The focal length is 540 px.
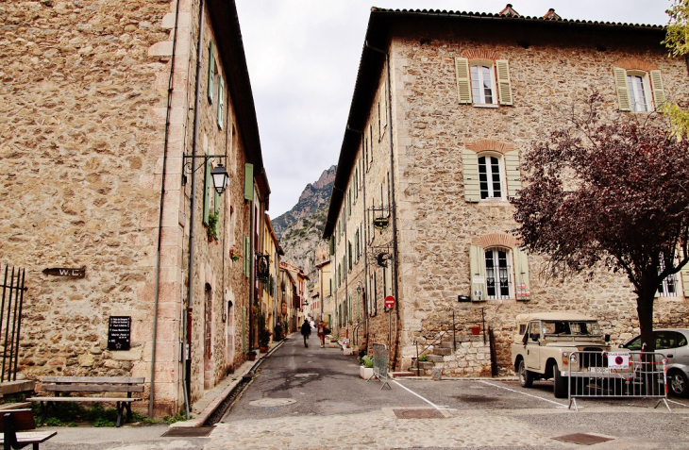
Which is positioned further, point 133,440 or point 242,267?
point 242,267

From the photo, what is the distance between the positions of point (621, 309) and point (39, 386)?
48.2 feet

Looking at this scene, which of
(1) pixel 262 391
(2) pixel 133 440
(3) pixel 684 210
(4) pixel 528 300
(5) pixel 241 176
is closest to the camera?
(2) pixel 133 440

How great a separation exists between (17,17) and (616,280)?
52.5ft

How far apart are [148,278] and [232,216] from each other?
24.8ft

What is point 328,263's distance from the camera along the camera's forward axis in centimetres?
6650

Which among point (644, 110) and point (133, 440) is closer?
point (133, 440)

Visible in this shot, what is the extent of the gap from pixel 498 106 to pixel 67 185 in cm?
1223

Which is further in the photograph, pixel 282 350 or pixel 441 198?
pixel 282 350

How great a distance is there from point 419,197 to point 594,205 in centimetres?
597

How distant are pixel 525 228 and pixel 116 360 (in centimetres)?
892

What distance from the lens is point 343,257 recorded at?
32375mm

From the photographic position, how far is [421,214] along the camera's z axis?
15.3 meters

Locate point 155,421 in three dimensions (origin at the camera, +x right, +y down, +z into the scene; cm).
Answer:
(-277, 288, 791)

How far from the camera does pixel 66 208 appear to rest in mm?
8727

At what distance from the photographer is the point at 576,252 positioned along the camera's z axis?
447 inches

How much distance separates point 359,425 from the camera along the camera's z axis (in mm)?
7707

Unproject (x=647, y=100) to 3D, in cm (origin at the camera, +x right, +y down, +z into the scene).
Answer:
(966, -397, 1719)

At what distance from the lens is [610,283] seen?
621 inches

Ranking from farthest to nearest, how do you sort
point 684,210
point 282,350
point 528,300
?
point 282,350, point 528,300, point 684,210

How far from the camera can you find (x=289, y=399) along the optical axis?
10609mm

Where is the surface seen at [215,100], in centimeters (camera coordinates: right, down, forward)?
(-294, -285, 1233)

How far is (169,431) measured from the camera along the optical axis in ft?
24.3
